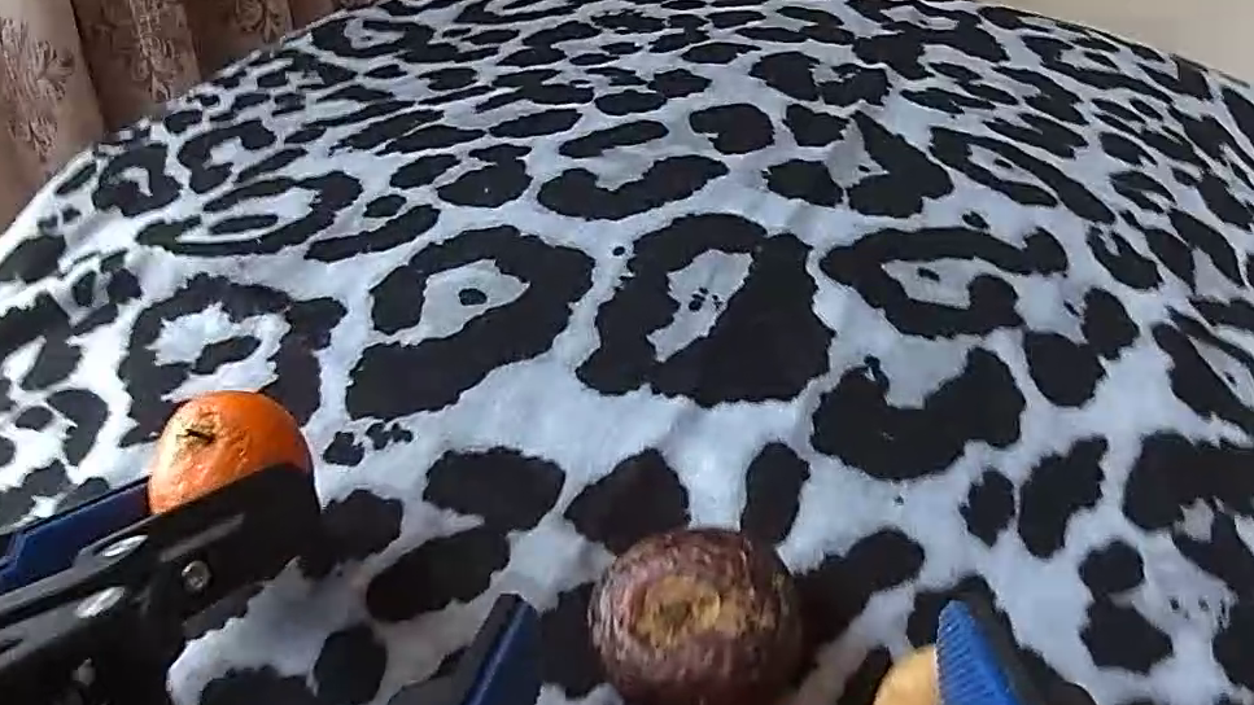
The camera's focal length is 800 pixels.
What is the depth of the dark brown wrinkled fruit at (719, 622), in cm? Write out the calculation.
True span ≈ 4.0 cm
Edge pixels: (595, 649), (805, 605)
Apparent span = √((805 − 595)² + (649 − 605)²) = 215 px
Depth = focal length × true span / apparent span = 800 × 4.0 / 215 = 14.9 cm
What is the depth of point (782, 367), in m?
0.206
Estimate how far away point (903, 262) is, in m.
0.230
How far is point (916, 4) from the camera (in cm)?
37.4
